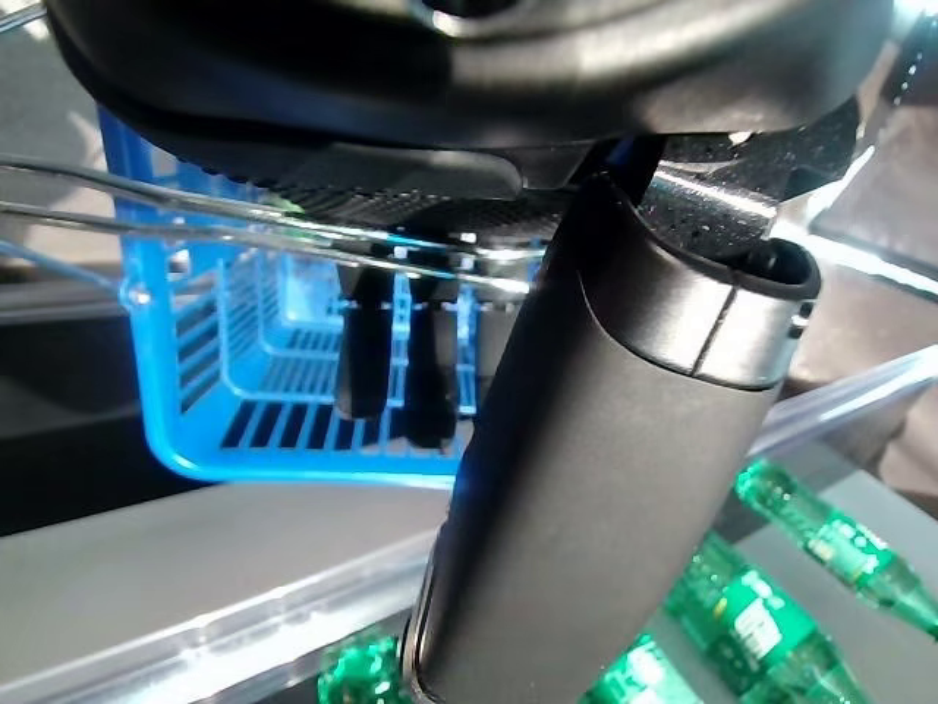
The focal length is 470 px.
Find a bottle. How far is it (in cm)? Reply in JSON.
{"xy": [764, 644], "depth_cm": 38.3}
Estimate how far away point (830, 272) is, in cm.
109.4
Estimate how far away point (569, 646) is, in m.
0.082
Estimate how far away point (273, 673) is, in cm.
29.9
